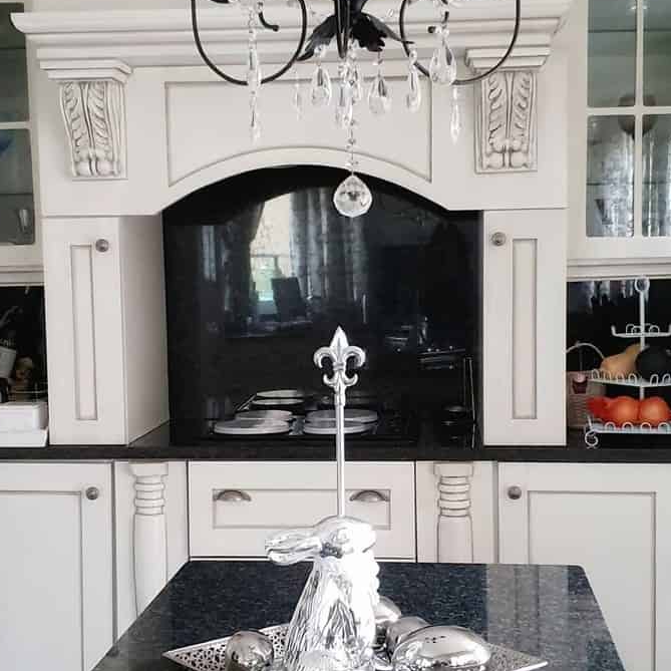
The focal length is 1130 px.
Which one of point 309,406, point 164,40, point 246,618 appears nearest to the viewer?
point 246,618

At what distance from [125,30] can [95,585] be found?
137 cm

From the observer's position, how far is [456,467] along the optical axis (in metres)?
2.73

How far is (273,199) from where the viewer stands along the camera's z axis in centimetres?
328

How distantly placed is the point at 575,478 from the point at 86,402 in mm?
1241

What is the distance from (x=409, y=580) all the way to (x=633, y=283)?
5.27 ft

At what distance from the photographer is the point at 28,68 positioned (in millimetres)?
2935

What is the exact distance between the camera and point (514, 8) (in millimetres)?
2608

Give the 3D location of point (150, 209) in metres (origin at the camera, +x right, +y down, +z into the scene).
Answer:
(-0.46, -0.32, 2.83)

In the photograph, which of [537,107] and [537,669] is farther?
[537,107]

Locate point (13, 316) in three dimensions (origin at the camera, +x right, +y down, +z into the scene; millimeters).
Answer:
(-957, -57, 3345)

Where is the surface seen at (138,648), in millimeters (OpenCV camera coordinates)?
(-271, 431, 1543)

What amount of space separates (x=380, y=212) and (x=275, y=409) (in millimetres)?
644

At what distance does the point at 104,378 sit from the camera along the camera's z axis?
2876 mm

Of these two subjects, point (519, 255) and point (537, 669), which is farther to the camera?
point (519, 255)

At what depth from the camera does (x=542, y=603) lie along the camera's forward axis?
1.72m

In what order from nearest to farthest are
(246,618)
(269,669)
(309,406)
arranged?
(269,669), (246,618), (309,406)

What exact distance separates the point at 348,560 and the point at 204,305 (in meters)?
2.02

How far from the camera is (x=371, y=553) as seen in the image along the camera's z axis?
55.4 inches

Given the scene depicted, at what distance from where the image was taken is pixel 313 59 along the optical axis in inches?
106

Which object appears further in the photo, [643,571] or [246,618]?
[643,571]

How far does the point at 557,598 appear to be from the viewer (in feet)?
5.74

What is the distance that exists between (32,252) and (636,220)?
5.14 ft
